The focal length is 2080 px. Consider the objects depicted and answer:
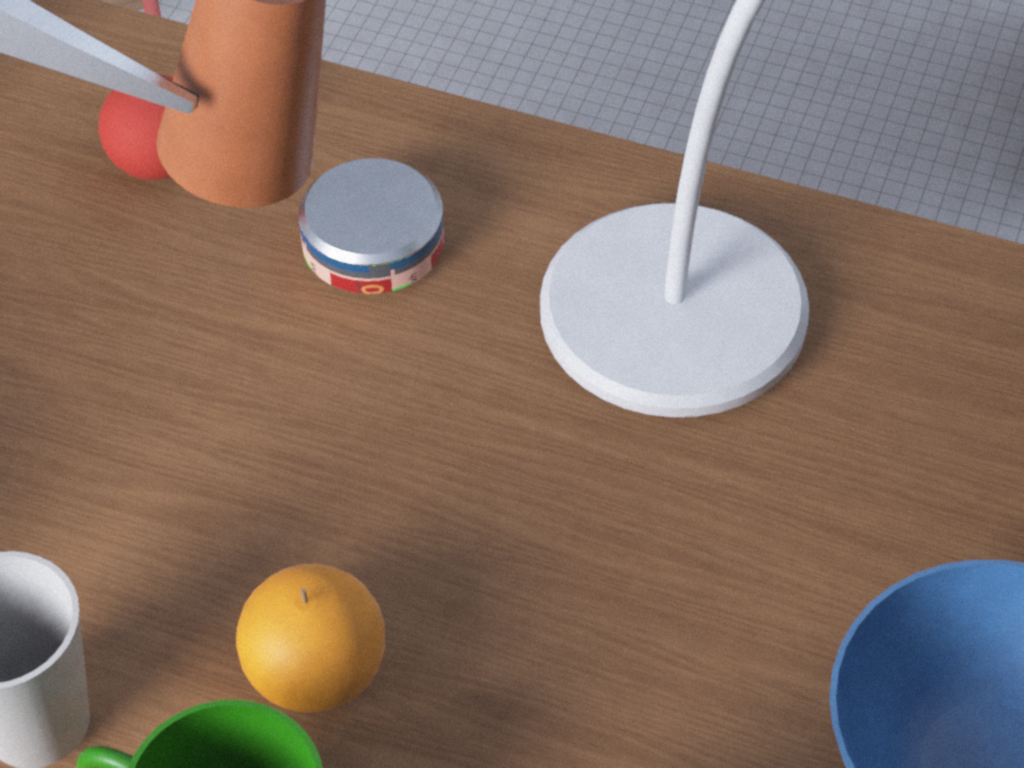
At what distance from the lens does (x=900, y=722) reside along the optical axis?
1.04m

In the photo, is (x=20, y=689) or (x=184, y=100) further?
(x=20, y=689)

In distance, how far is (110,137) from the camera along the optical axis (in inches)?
49.08

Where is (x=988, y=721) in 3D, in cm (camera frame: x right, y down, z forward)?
(23.9, 17.0, 104.3)

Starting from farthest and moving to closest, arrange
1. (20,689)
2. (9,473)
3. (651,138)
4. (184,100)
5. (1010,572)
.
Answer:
(651,138) > (9,473) > (1010,572) > (20,689) > (184,100)

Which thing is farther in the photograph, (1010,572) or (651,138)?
(651,138)

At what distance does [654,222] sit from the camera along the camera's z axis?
1.23 m

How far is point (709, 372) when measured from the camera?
1.16 meters

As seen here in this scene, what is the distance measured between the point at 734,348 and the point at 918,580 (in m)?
0.20

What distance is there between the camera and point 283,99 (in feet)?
2.96

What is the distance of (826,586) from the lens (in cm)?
109.7

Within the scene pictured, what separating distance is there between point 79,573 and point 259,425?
13.2cm

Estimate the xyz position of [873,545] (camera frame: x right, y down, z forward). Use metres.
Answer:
(0.194, 0.087, 1.113)

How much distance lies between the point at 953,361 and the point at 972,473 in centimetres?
7.9

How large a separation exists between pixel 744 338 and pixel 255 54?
40.1 cm

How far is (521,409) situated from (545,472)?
4.6cm

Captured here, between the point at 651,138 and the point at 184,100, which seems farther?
the point at 651,138

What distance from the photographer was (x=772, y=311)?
46.88 inches

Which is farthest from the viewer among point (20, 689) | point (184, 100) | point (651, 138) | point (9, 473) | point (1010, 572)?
point (651, 138)

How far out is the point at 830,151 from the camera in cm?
234.8

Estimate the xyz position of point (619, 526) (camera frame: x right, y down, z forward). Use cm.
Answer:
(5.8, 7.7, 112.2)

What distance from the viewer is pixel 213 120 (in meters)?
0.91

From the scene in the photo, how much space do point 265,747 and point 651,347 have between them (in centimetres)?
33.5
